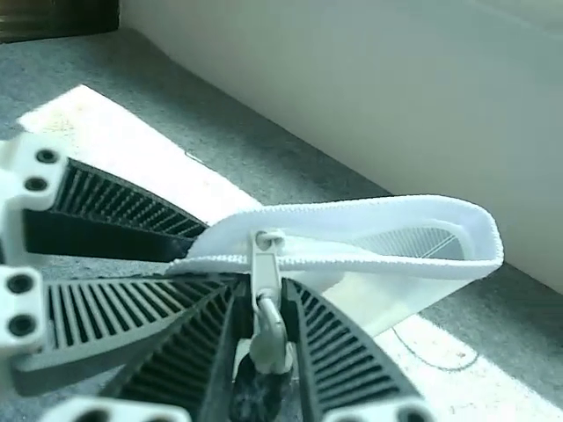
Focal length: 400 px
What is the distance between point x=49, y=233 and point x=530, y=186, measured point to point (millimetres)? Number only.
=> 466
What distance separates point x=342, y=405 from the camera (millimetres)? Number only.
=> 79
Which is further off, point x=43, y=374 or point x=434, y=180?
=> point x=434, y=180
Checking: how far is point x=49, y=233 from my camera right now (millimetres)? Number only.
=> 141
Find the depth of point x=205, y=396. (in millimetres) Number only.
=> 82
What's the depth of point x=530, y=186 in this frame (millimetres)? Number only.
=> 444
